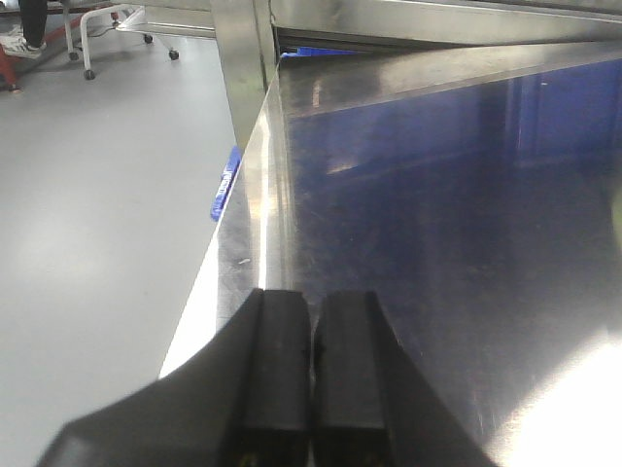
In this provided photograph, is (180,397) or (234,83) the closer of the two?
(180,397)

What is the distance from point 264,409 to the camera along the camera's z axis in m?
0.08

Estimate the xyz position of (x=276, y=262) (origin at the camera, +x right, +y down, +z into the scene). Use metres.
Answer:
(-0.011, 0.026, 0.251)

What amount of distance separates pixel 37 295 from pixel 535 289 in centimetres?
157.4

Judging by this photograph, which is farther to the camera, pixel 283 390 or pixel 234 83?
pixel 234 83

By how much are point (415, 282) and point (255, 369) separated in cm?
18.2

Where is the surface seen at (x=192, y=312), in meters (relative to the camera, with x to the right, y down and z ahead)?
(-0.056, 0.054, 0.260)

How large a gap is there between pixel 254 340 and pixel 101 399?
120.6 cm

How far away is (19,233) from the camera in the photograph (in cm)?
164.5

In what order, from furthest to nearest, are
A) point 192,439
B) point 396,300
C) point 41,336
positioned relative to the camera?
point 41,336 → point 396,300 → point 192,439

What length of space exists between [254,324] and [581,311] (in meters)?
0.19

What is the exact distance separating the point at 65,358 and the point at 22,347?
149 mm

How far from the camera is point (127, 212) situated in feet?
5.58

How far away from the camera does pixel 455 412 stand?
248mm

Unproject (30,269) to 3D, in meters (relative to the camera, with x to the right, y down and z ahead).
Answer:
(-0.845, 0.181, 1.549)

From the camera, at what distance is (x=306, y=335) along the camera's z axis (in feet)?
0.32

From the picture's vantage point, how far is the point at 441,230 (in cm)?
29.8

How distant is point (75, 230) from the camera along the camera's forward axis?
62.42 inches

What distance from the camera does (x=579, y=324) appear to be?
211 millimetres

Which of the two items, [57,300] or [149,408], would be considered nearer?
[149,408]

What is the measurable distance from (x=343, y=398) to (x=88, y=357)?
140.1 centimetres

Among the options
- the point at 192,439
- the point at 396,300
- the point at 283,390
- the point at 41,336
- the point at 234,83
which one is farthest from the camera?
the point at 41,336

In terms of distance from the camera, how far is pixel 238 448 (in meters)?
0.07
